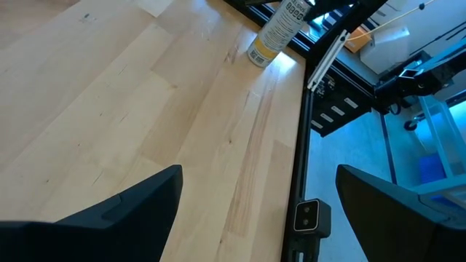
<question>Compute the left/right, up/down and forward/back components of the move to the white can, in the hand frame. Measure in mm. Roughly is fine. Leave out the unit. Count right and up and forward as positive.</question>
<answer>70, 87, 365</answer>
